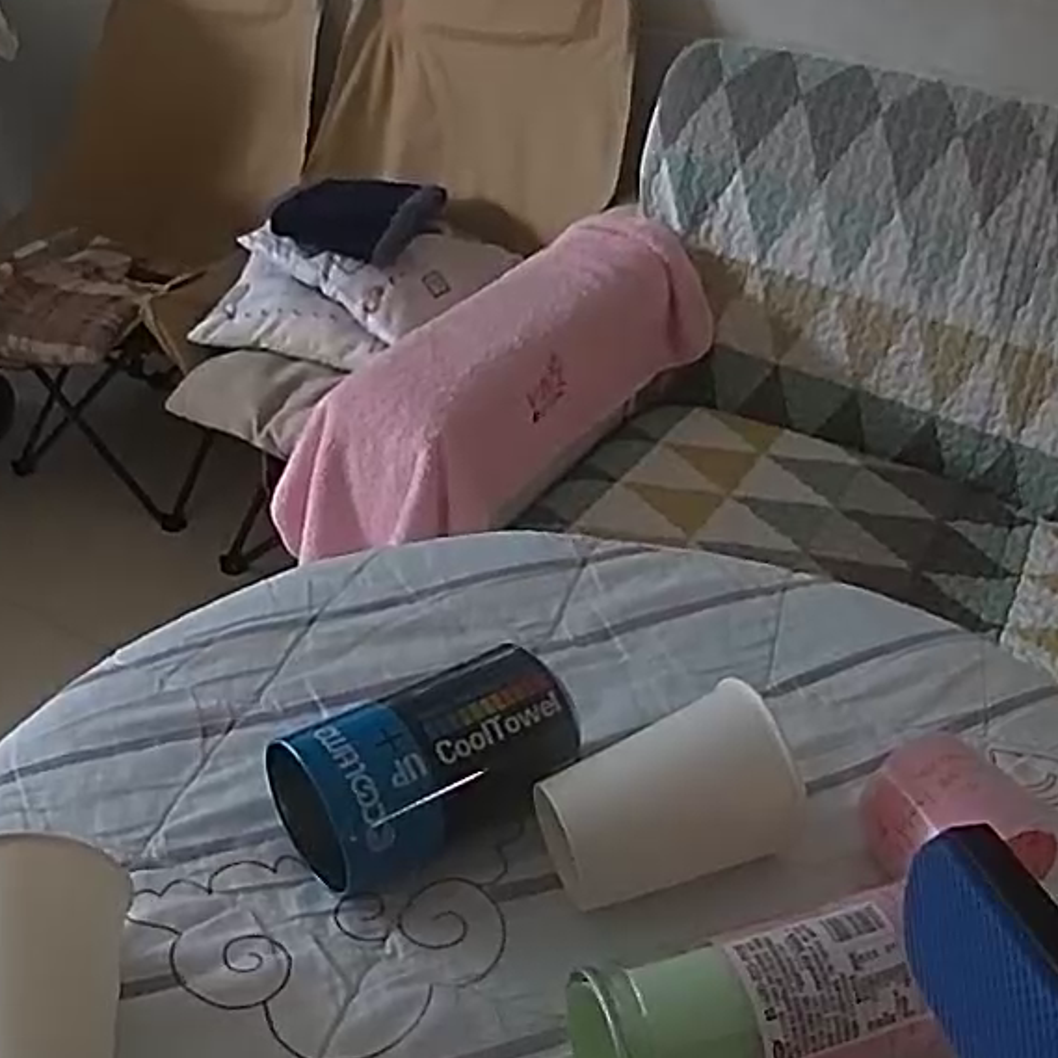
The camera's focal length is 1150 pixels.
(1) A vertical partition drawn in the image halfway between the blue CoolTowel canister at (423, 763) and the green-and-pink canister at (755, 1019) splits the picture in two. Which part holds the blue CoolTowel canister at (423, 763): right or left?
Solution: left
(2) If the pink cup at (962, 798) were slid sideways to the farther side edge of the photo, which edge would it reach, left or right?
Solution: left
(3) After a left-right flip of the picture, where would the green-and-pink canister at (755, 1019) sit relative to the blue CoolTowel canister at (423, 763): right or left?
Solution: left
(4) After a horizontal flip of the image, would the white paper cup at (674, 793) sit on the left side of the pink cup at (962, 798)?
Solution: no
